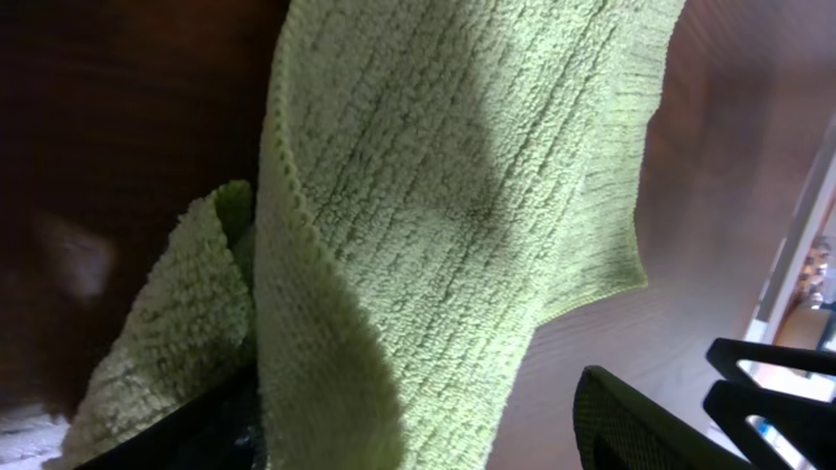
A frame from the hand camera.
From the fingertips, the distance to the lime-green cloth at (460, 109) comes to 2.8 in.
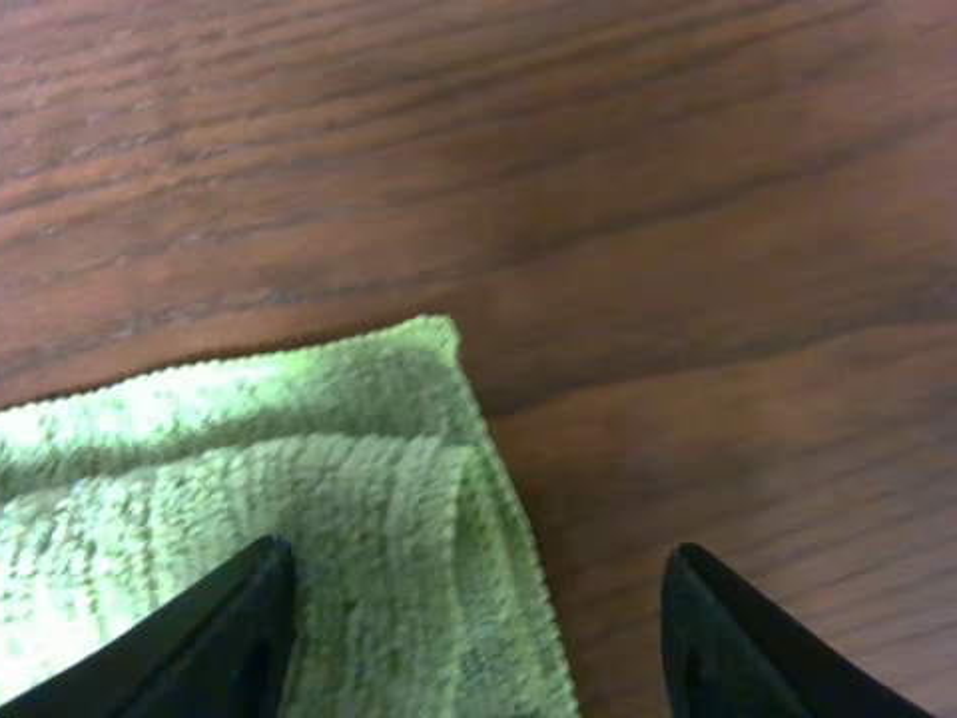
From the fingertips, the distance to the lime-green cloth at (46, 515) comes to 2.5 in.
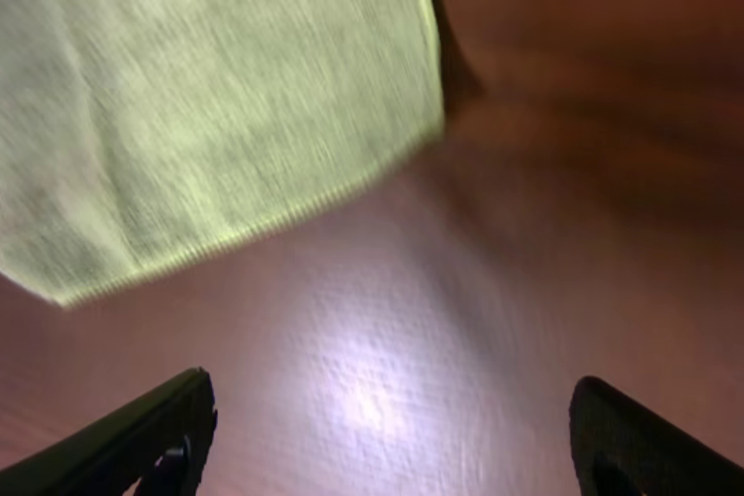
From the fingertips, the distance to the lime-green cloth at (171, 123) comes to 6.1 in.
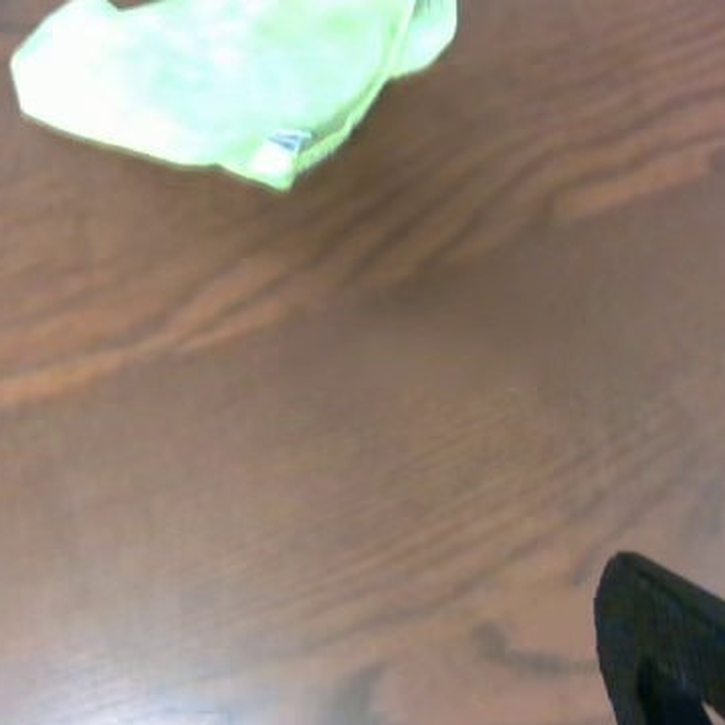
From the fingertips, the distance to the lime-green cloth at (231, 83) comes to 13.6 in.
